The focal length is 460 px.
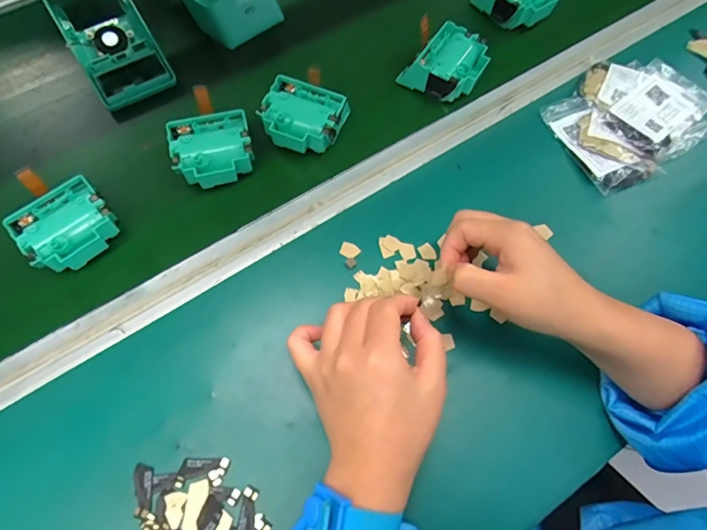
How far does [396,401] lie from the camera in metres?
0.29

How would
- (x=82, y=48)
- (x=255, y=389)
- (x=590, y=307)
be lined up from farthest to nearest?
1. (x=82, y=48)
2. (x=255, y=389)
3. (x=590, y=307)

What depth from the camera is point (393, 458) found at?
0.948 ft

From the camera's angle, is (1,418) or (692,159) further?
(692,159)

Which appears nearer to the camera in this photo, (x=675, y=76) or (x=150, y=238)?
(x=150, y=238)

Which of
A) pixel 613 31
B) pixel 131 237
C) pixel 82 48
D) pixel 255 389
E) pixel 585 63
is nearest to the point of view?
pixel 255 389

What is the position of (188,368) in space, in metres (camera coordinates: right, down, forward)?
(-0.137, 0.085, 0.377)

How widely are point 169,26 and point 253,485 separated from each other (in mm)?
512

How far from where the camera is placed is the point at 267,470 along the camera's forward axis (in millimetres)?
356

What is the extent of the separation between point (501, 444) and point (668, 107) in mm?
406

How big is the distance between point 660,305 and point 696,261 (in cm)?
12.1

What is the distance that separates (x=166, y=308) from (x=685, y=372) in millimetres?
408

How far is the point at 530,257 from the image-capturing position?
1.079ft

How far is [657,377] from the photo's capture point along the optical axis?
338 millimetres

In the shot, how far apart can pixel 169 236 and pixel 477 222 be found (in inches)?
11.17

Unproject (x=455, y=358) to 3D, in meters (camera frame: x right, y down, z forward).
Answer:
(0.089, 0.081, 0.404)

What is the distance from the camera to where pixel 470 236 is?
356mm

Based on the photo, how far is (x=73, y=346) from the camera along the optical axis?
37.8 cm

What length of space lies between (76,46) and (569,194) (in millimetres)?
538

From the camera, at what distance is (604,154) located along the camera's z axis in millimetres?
475

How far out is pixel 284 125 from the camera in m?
0.44

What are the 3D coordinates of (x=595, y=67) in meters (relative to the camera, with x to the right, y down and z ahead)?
(0.273, -0.223, 0.515)

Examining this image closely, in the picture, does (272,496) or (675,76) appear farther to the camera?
(675,76)
